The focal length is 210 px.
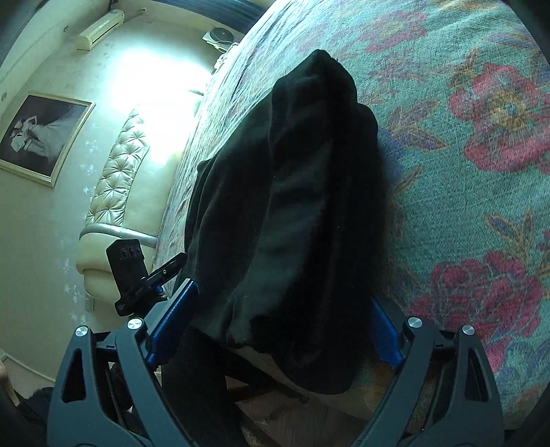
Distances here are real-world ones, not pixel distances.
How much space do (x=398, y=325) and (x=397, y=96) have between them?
14.9cm

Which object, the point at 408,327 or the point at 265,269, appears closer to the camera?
the point at 408,327

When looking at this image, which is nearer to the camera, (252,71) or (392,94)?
(392,94)

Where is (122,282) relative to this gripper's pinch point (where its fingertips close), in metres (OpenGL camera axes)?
(-0.223, -0.049, -0.108)

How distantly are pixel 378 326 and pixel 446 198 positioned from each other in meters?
0.075

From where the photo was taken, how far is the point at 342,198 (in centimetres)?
9.8

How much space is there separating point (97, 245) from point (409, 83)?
1535 mm

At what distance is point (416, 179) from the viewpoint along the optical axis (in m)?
0.103

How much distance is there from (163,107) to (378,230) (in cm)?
185.4

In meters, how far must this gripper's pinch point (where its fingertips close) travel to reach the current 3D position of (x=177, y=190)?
1.124

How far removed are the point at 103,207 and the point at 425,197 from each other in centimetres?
160.4

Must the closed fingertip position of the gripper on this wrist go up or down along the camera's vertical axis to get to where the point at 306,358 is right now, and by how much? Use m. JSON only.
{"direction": "down", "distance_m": 0.030}

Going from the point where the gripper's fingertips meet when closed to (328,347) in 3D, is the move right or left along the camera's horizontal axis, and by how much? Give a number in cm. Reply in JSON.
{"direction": "right", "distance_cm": 2.5}

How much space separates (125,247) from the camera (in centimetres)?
24.7

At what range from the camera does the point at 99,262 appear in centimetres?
96.3

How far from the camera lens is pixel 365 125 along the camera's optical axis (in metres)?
0.112

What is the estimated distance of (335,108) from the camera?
101 mm

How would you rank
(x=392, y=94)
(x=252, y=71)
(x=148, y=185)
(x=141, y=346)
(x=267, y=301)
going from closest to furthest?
1. (x=141, y=346)
2. (x=267, y=301)
3. (x=392, y=94)
4. (x=252, y=71)
5. (x=148, y=185)

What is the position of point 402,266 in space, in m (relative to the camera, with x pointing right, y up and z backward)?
(0.071, -0.025, -0.102)

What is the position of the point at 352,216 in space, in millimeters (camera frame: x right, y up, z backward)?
(37, 3, -100)

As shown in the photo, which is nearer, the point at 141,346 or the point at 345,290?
the point at 141,346

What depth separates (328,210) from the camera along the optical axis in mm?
95

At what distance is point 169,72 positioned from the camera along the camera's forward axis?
1.474 metres

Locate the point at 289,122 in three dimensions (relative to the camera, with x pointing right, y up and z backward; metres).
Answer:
(0.008, 0.057, -0.109)

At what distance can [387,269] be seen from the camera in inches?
4.31

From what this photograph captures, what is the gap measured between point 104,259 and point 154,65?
1.970 m

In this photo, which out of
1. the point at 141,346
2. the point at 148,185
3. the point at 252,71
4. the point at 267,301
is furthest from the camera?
the point at 148,185
